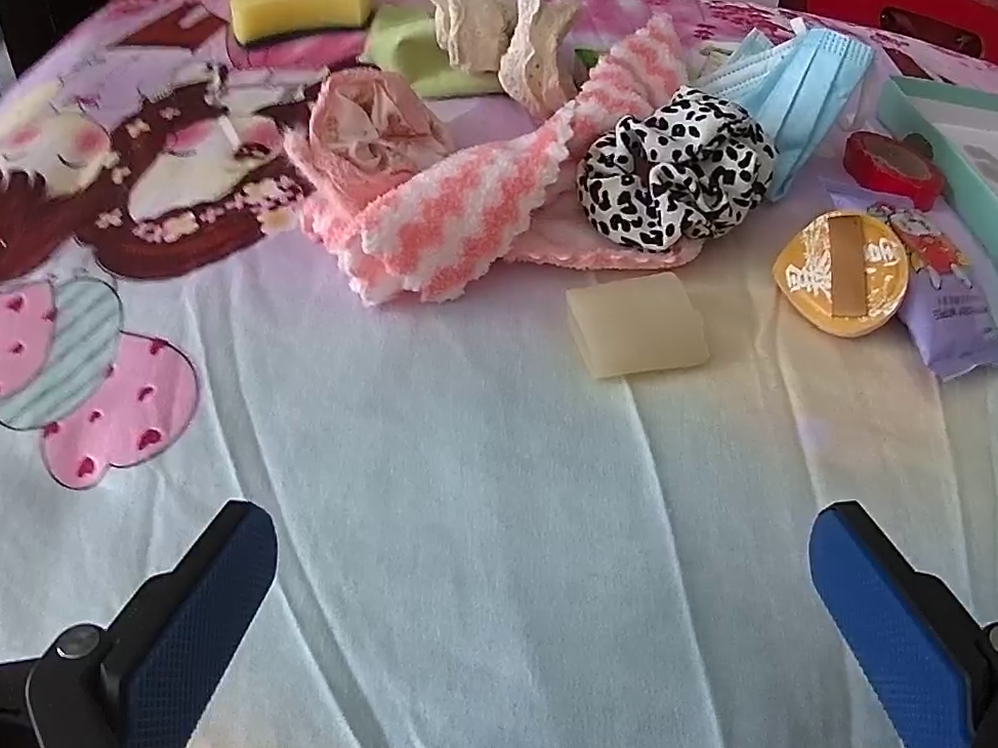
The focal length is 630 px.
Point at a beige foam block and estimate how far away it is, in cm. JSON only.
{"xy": [634, 328], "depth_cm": 20.0}
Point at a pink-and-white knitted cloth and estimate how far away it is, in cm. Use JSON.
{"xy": [462, 195], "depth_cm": 20.9}
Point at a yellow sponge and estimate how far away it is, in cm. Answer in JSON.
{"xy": [301, 3], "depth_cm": 35.1}
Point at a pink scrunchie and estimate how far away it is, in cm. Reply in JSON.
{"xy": [368, 125], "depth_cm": 22.9}
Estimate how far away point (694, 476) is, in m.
0.178
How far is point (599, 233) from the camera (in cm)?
23.8
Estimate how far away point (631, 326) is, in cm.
20.0
